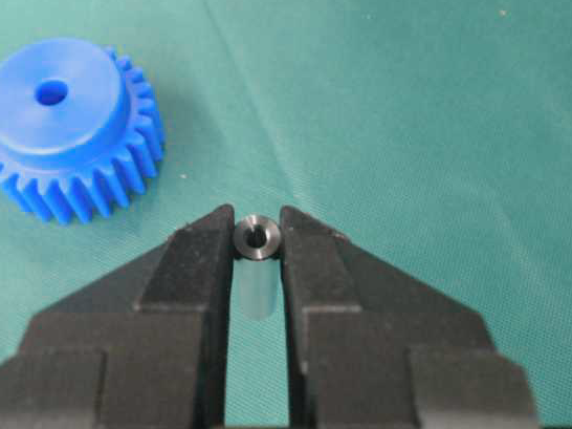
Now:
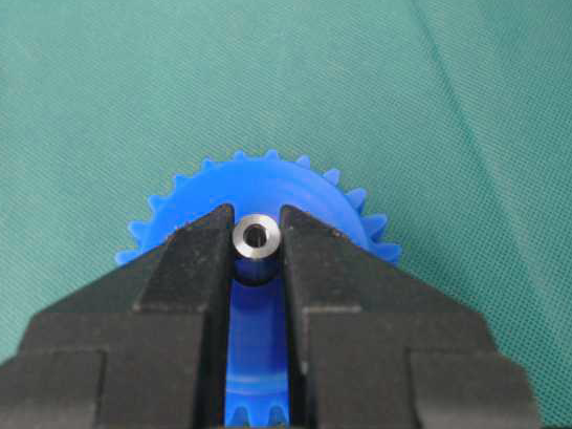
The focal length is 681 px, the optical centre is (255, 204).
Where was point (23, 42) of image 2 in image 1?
out of view
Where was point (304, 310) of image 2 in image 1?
on the gripper
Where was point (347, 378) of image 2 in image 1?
on the gripper
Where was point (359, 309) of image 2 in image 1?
on the gripper
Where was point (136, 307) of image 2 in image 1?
on the gripper
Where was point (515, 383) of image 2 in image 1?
on the gripper
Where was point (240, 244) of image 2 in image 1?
moved
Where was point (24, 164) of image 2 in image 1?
out of view
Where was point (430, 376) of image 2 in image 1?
on the gripper
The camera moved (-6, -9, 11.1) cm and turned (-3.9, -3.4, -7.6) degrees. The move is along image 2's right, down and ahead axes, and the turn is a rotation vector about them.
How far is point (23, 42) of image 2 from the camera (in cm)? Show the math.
In image 1: out of view, so can't triangulate
Estimated depth ≈ 26.3 cm
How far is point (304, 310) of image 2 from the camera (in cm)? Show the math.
In image 1: it moves with the camera, so can't triangulate
Estimated depth ≈ 9.8 cm
